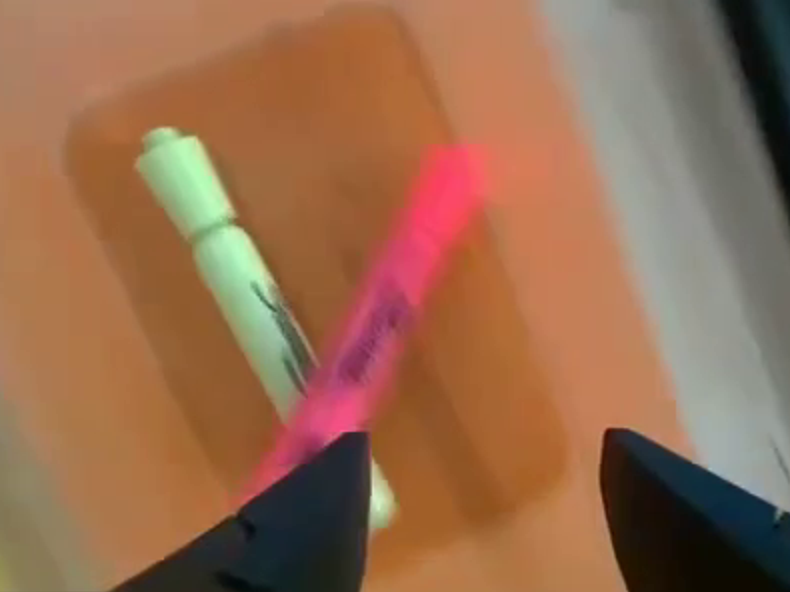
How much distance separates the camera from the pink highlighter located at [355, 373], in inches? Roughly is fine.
About 7 in.

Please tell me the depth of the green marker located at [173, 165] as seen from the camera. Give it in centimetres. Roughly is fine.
About 17 cm.

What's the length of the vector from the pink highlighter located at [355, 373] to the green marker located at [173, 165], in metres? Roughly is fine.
About 0.07 m.

